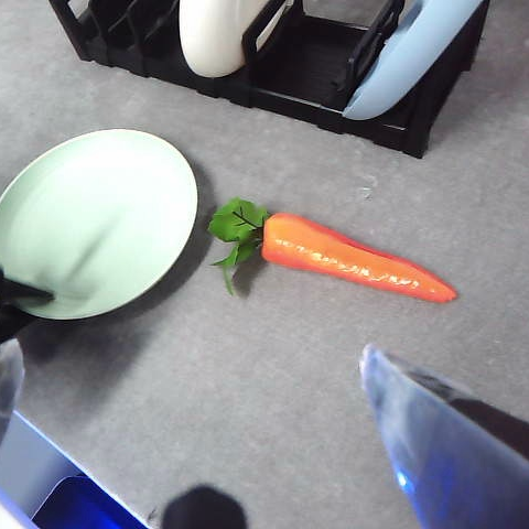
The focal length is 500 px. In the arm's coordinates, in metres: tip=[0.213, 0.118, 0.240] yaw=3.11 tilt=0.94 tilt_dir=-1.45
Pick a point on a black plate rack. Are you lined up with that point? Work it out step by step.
Black plate rack: at (303, 76)
Spot straight below the gripper: (261, 487)
Error right in the picture ≈ 0.063 m
Error up in the picture ≈ 0.357 m
Picture right, in the arm's axes = (cos(yaw), sin(yaw)) = (cos(3.11), sin(3.11)) = (-1.000, 0.032)
Picture up, in the arm's axes = (-sin(yaw), cos(yaw)) = (-0.032, -1.000)
Move = error right × picture right + error up × picture up = 0.063 × (-1.000, 0.032) + 0.357 × (-0.032, -1.000) = (-0.074, -0.355) m
Target = tip + move = (0.213, 0.118) + (-0.074, -0.355) = (0.139, -0.237) m
Distance to move = √((-0.074)² + (-0.355)²) = 0.363 m
Lined up (within 0.02 m)? 0.363 ≥ 0.02, so no
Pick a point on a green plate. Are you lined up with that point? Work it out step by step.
Green plate: at (93, 220)
Spot straight below the gripper: (261, 487)
Error right in the picture ≈ -0.144 m
Error up in the picture ≈ 0.231 m
Picture right, in the arm's axes = (cos(yaw), sin(yaw)) = (cos(3.11), sin(3.11)) = (-1.000, 0.032)
Picture up, in the arm's axes = (-sin(yaw), cos(yaw)) = (-0.032, -1.000)
Move = error right × picture right + error up × picture up = -0.144 × (-1.000, 0.032) + 0.231 × (-0.032, -1.000) = (0.137, -0.236) m
Target = tip + move = (0.213, 0.118) + (0.137, -0.236) = (0.350, -0.118) m
Distance to move = √(0.137² + (-0.236)²) = 0.273 m
Lined up (within 0.02 m)? 0.273 ≥ 0.02, so no
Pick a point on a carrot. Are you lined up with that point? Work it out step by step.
Carrot: at (291, 241)
Spot straight below the gripper: (261, 487)
Error right in the picture ≈ 0.035 m
Error up in the picture ≈ 0.161 m
Picture right, in the arm's axes = (cos(yaw), sin(yaw)) = (cos(3.11), sin(3.11)) = (-1.000, 0.032)
Picture up, in the arm's axes = (-sin(yaw), cos(yaw)) = (-0.032, -1.000)
Move = error right × picture right + error up × picture up = 0.035 × (-1.000, 0.032) + 0.161 × (-0.032, -1.000) = (-0.040, -0.160) m
Target = tip + move = (0.213, 0.118) + (-0.040, -0.160) = (0.173, -0.042) m
Distance to move = √((-0.040)² + (-0.160)²) = 0.165 m
Lined up (within 0.02 m)? 0.165 ≥ 0.02, so no
